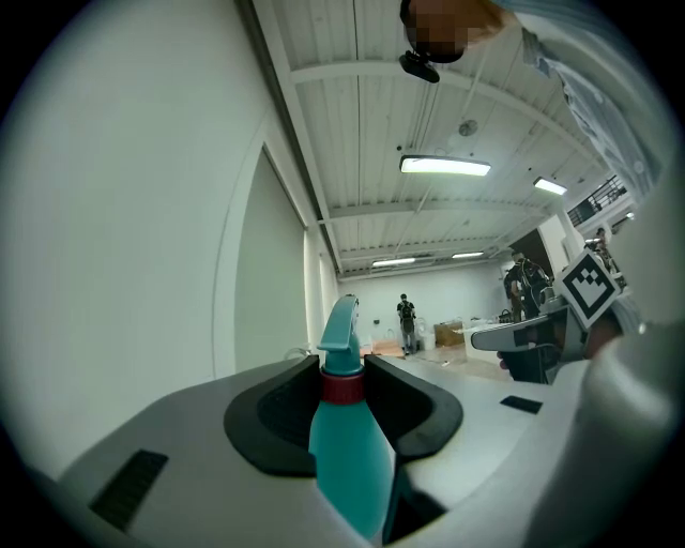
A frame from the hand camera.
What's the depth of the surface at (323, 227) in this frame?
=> approx. 9.8 ft
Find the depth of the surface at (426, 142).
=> approx. 4.8 ft
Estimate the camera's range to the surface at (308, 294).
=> approx. 6.9 ft
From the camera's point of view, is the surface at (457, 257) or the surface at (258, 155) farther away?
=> the surface at (457, 257)
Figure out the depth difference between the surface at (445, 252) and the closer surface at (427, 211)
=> approx. 6.5 ft
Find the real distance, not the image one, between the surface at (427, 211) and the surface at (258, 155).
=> approx. 8.8 ft
